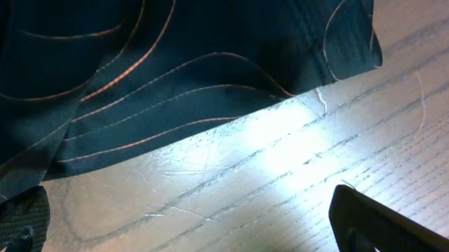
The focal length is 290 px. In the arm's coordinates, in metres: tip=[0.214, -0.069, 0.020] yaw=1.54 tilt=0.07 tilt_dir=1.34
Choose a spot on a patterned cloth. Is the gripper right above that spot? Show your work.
Patterned cloth: pixel (93, 51)
Spot straight below the gripper: (182, 150)
Offset right in the image: about -0.027 m
Offset up in the image: about 0.051 m
Image right, in the arm's axes = (cos(yaw), sin(yaw)) = (cos(1.54), sin(1.54)) = (0.031, 1.000)
Image up, in the arm's axes = (-sin(yaw), cos(yaw)) = (-1.000, 0.031)
Move = offset right * image right + offset up * image up = -0.027 * (0.031, 1.000) + 0.051 * (-1.000, 0.031) = (-0.052, -0.025) m
Goal = tip + move = (0.214, -0.069) + (-0.052, -0.025) = (0.162, -0.094) m
Length of the move = sqrt((-0.052)^2 + (-0.025)^2) = 0.058 m
Lined up (within 0.02 m)? 0.058 >= 0.02, so no
